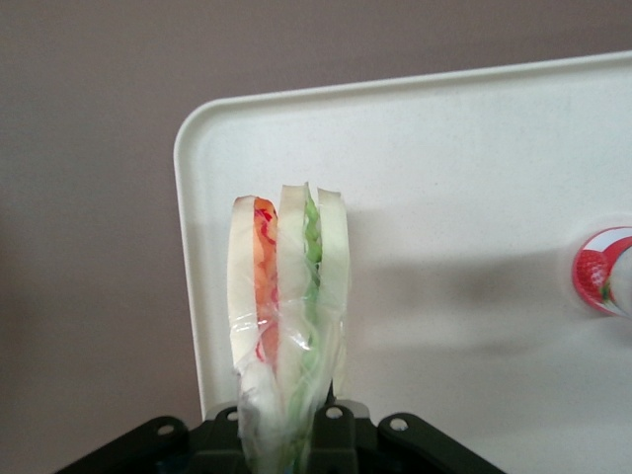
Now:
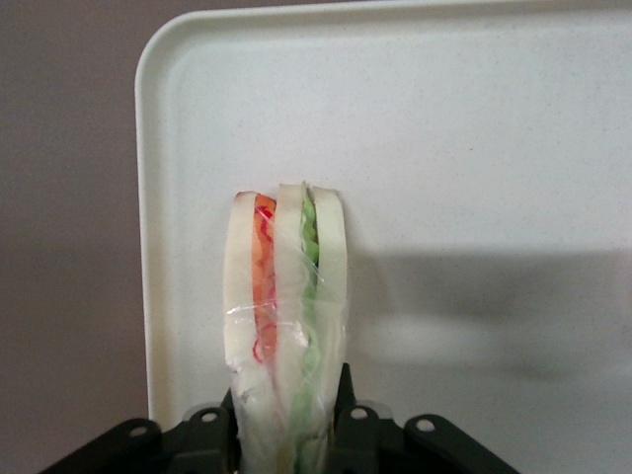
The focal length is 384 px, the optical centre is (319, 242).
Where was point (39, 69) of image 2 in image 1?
[94, 149]
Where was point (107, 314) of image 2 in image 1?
[160, 338]
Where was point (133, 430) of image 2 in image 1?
on the gripper
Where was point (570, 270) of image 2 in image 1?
[520, 267]
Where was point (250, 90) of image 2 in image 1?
[263, 153]
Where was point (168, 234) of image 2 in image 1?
[207, 269]
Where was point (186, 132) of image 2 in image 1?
[215, 189]
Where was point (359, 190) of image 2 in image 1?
[354, 221]
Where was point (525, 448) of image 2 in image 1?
[503, 410]
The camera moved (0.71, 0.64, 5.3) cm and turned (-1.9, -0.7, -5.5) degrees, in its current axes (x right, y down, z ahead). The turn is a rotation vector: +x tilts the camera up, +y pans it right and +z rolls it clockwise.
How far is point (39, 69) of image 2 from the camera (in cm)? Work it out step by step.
Same point in image 1: (94, 149)
Lens distortion: small
With the camera's turn undone = (94, 149) rotated by (1.9, 0.7, 5.5) degrees = (109, 115)
Disparity in x = 109 − 39 = 70 px
Pixels from centre = 109 − 319 = -210 px
Depth = (focal length × move right − pixels from centre × move ahead) / disparity = (384 × 0.71 − (-210) × 5.3) / 70 = (272.64 − (-1113)) / 70 = 1385.64 / 70 = 19.8 cm
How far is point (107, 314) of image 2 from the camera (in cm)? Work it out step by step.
Same point in image 1: (160, 338)
Lens distortion: small
With the camera's turn undone = (160, 338) rotated by (1.9, 0.7, 5.5) degrees = (159, 309)
Disparity in x = 159 − 107 = 52 px
Pixels from centre = 159 − 319 = -160 px
Depth = (focal length × move right − pixels from centre × move ahead) / disparity = (384 × 0.71 − (-160) × 5.3) / 52 = (272.64 − (-848)) / 52 = 1120.64 / 52 = 21.6 cm
